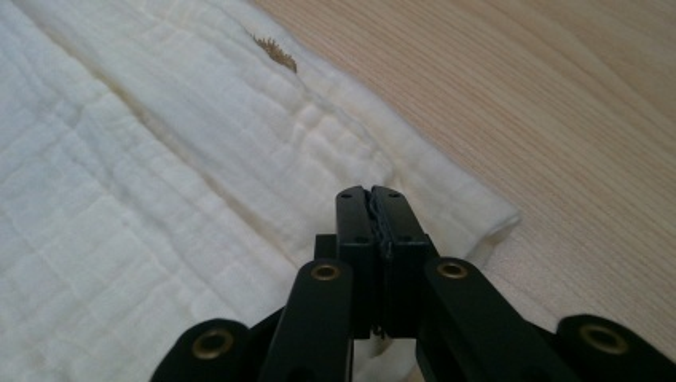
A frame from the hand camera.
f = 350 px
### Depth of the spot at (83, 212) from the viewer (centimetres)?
12.3

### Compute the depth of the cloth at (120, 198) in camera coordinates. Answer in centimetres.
11.5

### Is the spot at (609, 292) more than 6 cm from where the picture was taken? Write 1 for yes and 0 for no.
1

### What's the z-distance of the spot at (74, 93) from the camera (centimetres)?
14.1

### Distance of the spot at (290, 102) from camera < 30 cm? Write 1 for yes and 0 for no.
1

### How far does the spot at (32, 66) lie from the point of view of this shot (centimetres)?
14.8

